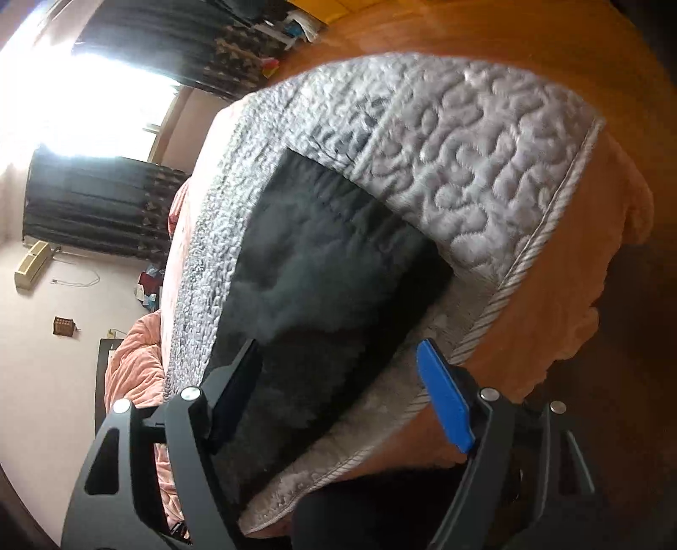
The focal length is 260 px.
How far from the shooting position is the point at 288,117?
34.2 cm

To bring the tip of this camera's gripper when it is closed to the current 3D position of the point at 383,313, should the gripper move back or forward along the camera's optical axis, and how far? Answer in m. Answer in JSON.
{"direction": "forward", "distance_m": 0.042}

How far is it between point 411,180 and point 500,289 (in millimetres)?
100

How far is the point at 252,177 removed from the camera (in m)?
0.392

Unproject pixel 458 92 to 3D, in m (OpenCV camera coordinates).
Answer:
(0.090, -0.141, 0.145)

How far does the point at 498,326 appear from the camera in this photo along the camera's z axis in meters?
0.135

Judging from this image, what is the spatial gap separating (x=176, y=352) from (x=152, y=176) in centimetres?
273.8

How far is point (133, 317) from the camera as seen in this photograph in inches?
82.33

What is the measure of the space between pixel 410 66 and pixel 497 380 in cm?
27.6

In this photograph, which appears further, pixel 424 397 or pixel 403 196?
pixel 403 196

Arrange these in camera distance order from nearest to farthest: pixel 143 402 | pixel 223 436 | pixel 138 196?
1. pixel 223 436
2. pixel 143 402
3. pixel 138 196

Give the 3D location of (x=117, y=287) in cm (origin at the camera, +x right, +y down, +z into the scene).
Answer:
(-267.0, 12.3, 226.5)

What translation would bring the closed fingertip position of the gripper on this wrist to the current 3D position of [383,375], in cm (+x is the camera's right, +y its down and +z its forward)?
(3.1, 3.6, 5.1)

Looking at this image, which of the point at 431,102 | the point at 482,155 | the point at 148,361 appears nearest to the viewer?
the point at 482,155

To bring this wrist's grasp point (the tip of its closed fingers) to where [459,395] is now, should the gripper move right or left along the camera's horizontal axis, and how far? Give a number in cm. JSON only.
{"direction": "right", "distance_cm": 3.9}

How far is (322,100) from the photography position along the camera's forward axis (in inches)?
10.75

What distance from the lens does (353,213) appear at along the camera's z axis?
0.183 meters

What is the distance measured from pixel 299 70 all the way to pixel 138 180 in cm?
224.0

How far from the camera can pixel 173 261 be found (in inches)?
45.39

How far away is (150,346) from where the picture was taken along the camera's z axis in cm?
126.6

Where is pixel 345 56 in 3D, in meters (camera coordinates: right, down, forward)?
(0.031, -1.427, 1.223)

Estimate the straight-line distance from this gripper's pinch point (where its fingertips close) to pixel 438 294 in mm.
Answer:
74

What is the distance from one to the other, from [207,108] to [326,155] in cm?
328.8

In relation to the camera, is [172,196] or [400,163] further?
[172,196]

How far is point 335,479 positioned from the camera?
200 mm

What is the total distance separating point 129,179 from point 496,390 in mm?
3547
